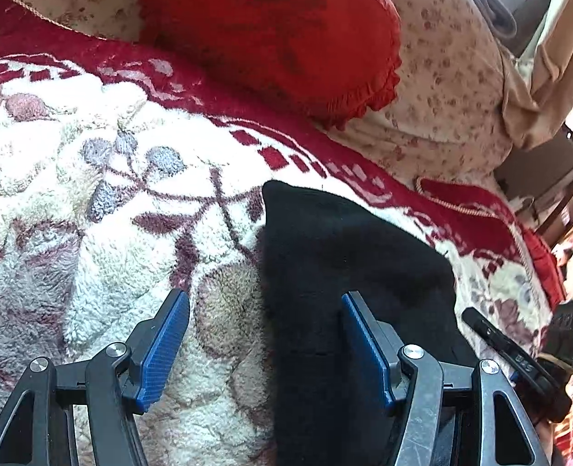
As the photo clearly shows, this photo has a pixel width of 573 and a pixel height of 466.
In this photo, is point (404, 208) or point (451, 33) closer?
point (404, 208)

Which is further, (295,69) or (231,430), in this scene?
(295,69)

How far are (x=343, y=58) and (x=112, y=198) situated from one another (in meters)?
0.353

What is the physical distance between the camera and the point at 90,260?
10.8cm

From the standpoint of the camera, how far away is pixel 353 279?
155mm

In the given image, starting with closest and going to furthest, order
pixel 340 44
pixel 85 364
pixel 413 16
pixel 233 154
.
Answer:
pixel 85 364 → pixel 233 154 → pixel 340 44 → pixel 413 16

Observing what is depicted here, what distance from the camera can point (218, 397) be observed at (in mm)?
116

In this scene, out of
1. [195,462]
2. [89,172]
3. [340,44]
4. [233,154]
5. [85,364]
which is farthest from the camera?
[340,44]

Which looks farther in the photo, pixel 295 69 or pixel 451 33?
pixel 451 33

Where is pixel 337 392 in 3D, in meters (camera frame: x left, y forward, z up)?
(-0.025, 0.118, -0.076)

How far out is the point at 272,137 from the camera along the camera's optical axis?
260 millimetres

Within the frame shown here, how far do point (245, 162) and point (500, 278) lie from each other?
1.942 feet

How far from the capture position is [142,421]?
0.091 metres

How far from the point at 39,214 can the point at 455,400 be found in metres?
0.187

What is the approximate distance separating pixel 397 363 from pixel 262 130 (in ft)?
0.768

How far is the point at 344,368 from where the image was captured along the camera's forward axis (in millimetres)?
123

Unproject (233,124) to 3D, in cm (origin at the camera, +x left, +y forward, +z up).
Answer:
(4.7, 23.5, 9.7)

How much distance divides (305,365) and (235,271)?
64 mm

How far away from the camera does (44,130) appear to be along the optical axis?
0.118 m

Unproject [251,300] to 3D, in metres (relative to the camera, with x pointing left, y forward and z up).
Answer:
(0.019, 0.152, -0.037)

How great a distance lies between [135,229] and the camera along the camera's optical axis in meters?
0.130

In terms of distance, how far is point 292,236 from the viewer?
0.506 ft

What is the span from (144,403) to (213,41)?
0.358m
